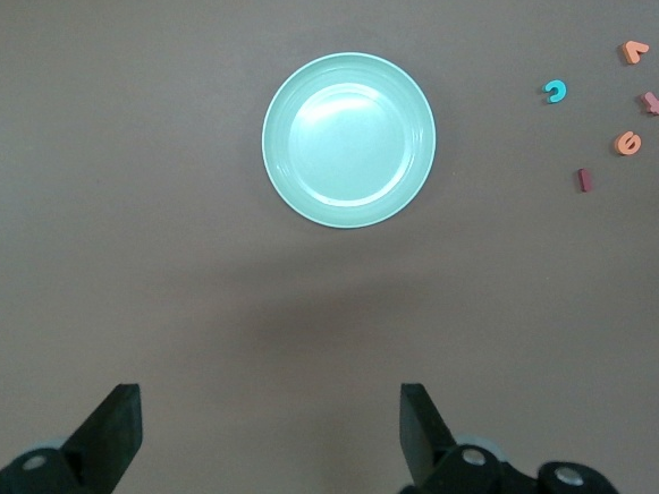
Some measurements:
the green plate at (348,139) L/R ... Right.
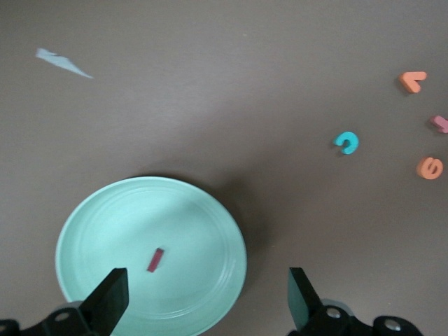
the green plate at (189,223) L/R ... Left.
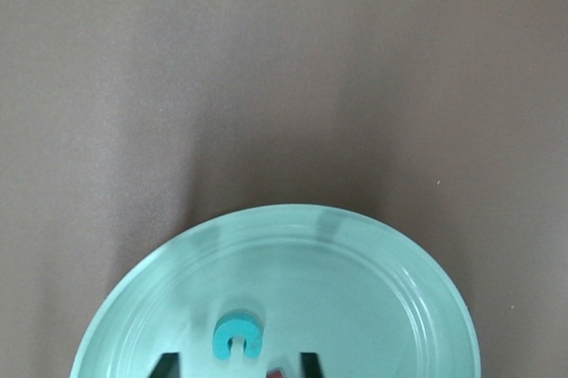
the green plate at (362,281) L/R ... Right.
